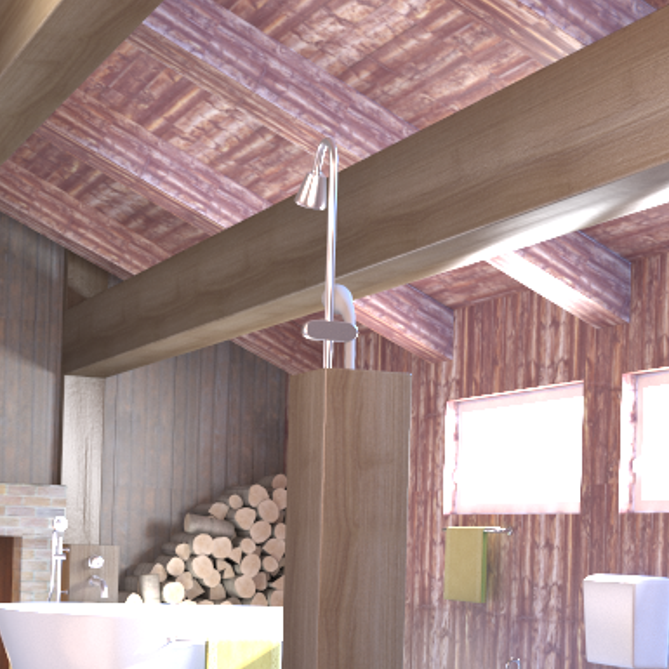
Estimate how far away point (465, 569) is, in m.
7.469
